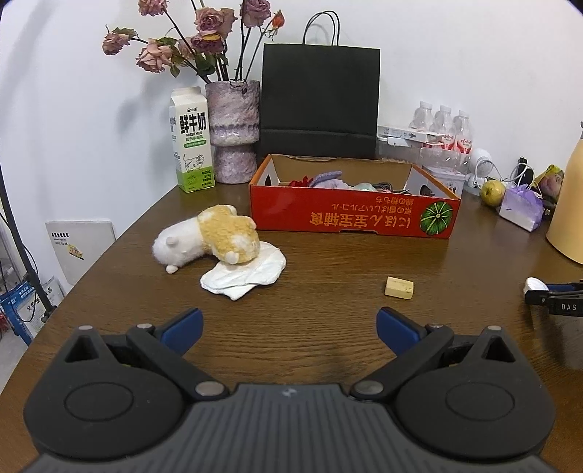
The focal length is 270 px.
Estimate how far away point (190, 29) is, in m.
0.51
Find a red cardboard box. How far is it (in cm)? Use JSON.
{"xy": [349, 215], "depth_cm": 38.5}
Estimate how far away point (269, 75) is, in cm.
49.5
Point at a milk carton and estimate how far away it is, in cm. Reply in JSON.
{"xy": [191, 140], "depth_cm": 51.9}
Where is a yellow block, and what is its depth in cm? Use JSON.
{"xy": [399, 287], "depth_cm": 27.5}
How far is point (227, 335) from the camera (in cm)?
23.2
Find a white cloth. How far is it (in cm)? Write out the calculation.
Position in the image: (247, 276)
Opposite edges: (208, 291), (283, 254)
Size in the image = √((283 - 208)² + (291 - 254)²) = 84 px
True size ≈ 9.7 cm
Depth = focal length · true size / size in the image = 270 · 9.7 / 84 = 31.2 cm
